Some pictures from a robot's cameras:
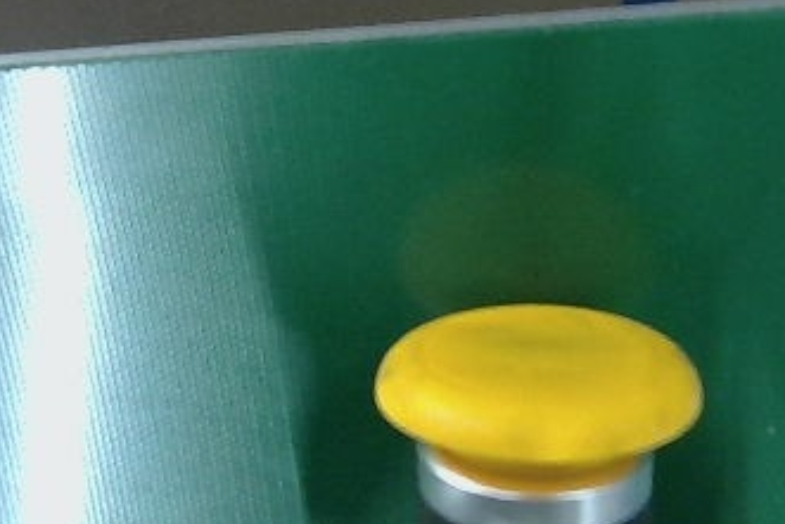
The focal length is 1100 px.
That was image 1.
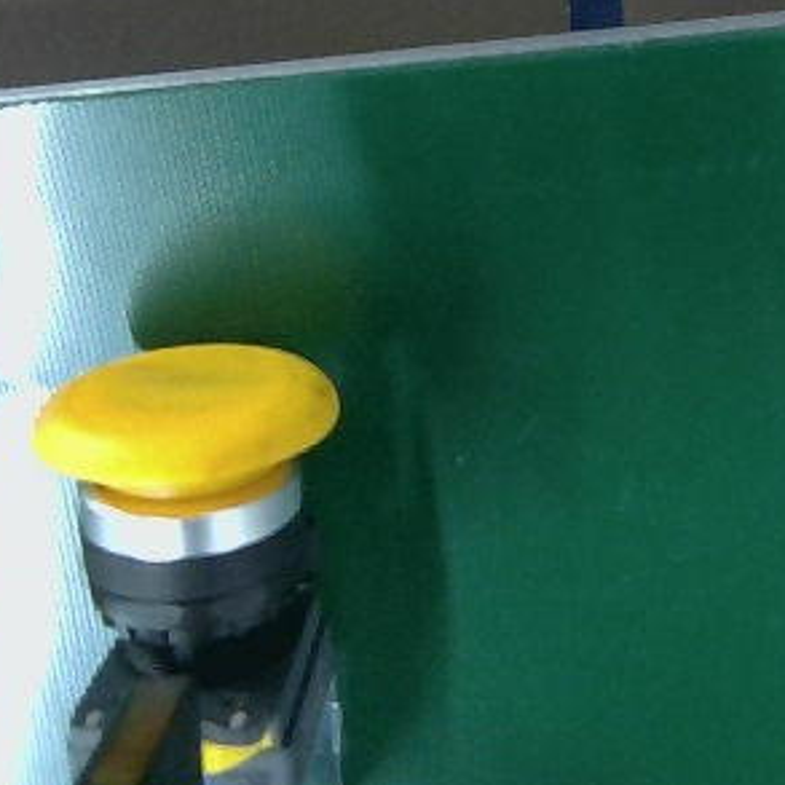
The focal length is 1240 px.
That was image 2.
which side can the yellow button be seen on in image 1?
right

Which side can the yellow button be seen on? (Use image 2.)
left

